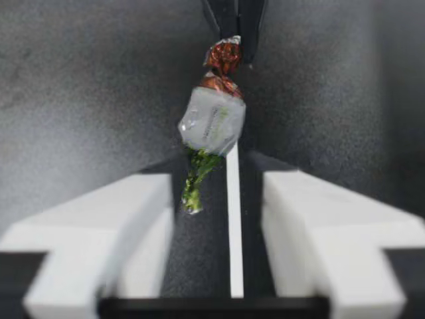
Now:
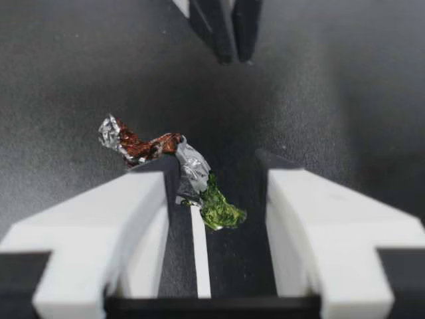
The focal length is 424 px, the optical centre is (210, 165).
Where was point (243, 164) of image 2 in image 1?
[281, 145]
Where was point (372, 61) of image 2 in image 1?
[420, 47]
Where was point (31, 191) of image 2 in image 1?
[73, 153]
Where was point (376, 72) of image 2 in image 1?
[423, 60]
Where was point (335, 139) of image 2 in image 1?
[373, 128]
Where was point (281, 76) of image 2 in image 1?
[326, 55]
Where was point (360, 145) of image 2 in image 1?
[398, 137]
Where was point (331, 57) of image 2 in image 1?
[378, 39]
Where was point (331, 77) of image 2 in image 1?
[376, 61]
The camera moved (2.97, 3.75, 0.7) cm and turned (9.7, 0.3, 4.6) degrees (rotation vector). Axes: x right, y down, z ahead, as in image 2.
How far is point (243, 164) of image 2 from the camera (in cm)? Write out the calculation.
Same point in image 1: (281, 145)
Lens distortion: small
With the camera's turn undone = (281, 145) rotated by (-9.7, -0.3, -4.6) degrees = (280, 211)
Shift in y = 211 - 164 = 47 px
Pixels from centre = 211 - 165 = 46 px
Depth = (focal length × move down - pixels from centre × move ahead) / shift = (424 × 3.75 - 46 × 0.7) / 47 = (1590 - 32.2) / 47 = 1557.8 / 47 = 33.1 cm
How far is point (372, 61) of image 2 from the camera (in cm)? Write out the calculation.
Same point in image 1: (420, 47)
Lens distortion: small
With the camera's turn undone = (420, 47) rotated by (-9.7, -0.3, -4.6) degrees = (403, 106)
Shift in y = 106 - 61 = 45 px
Pixels from centre = 106 - 165 = -59 px
Depth = (focal length × move down - pixels from centre × move ahead) / shift = (424 × 3.75 - (-59) × 0.7) / 45 = (1590 - (-41.3)) / 45 = 1631.3 / 45 = 36.3 cm
